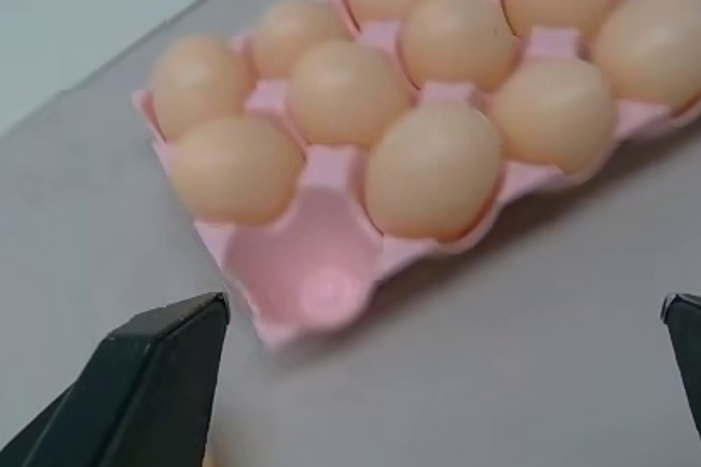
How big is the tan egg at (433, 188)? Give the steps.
Physical size ≈ 4.2 cm
Endpoints: (433, 104), (433, 238)
Size in pixels = 238 − 104 = 134 px
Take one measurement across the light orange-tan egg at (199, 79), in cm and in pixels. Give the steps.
Physical size ≈ 3.6 cm
Endpoints: (153, 100), (243, 60)
Size in pixels = √((243 − 153)² + (100 − 60)²) = 98 px
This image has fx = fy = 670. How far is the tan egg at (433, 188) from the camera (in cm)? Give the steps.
Distance = focal length × physical size ÷ size in pixels = 670 × 4.2 ÷ 134 = 21.0 cm
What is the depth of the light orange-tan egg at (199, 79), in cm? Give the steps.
Distance = focal length × physical size ÷ size in pixels = 670 × 3.6 ÷ 98 = 24.6 cm
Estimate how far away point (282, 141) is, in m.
0.222
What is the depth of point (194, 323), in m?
0.085
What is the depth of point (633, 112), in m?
0.210
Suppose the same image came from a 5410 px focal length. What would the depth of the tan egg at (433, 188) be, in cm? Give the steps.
Distance = focal length × physical size ÷ size in pixels = 5410 × 4.2 ÷ 134 = 169.6 cm
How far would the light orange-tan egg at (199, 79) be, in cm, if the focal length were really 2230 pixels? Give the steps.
Distance = focal length × physical size ÷ size in pixels = 2230 × 3.6 ÷ 98 = 81.9 cm
